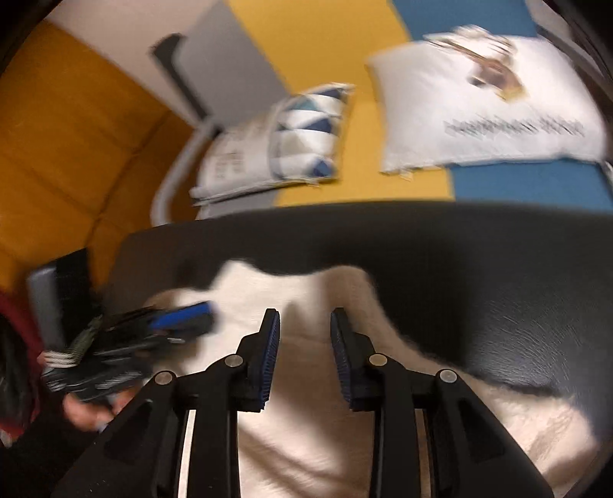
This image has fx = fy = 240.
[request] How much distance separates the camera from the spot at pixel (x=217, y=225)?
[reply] 0.296 meters
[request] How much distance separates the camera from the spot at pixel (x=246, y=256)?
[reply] 0.226 meters
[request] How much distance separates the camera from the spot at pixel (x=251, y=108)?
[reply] 0.669 meters
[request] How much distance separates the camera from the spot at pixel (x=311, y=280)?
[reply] 0.155 meters
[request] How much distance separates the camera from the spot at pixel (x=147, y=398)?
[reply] 0.051 meters
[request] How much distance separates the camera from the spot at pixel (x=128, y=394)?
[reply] 0.149 meters
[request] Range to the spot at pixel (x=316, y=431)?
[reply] 0.103 meters
